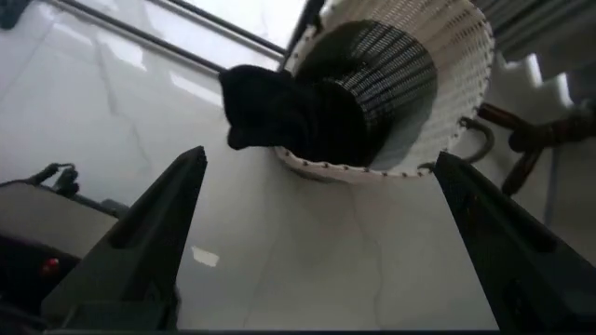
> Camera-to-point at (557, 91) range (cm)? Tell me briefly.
Roughly 124.0 centimeters from the viewpoint.
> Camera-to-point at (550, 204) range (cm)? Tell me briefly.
Roughly 115.9 centimeters from the viewpoint.
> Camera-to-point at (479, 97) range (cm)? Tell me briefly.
Roughly 58.3 centimeters from the viewpoint.
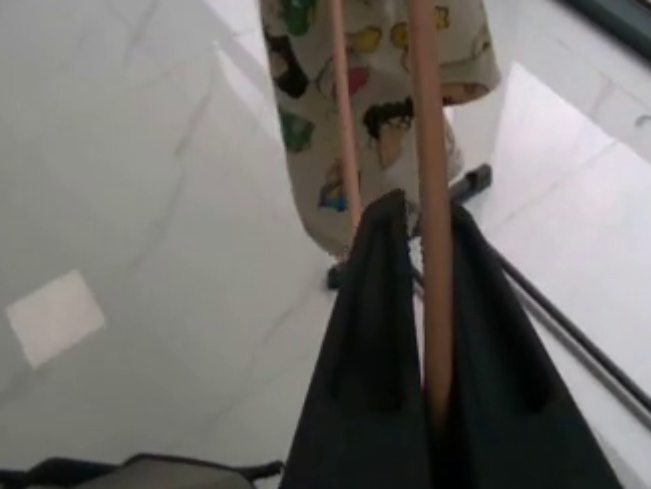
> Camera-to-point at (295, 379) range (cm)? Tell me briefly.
Roughly 117.3 centimeters from the viewpoint.
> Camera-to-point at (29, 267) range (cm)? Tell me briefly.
Roughly 133.9 centimeters from the viewpoint.
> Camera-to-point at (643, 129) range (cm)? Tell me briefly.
Roughly 137.8 centimeters from the viewpoint.
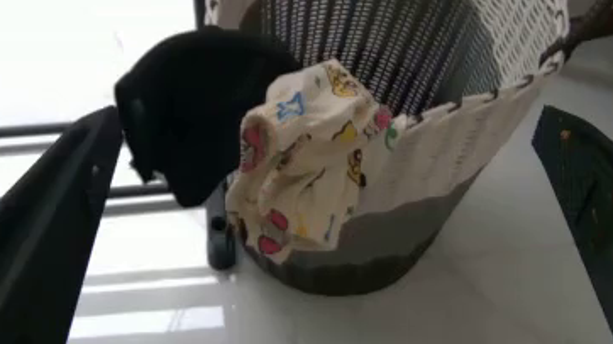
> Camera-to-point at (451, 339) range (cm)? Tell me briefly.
Roughly 78.7 centimeters from the viewpoint.
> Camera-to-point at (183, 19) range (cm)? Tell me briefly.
Roughly 112.7 centimeters from the viewpoint.
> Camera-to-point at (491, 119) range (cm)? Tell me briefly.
Roughly 45.2 centimeters from the viewpoint.
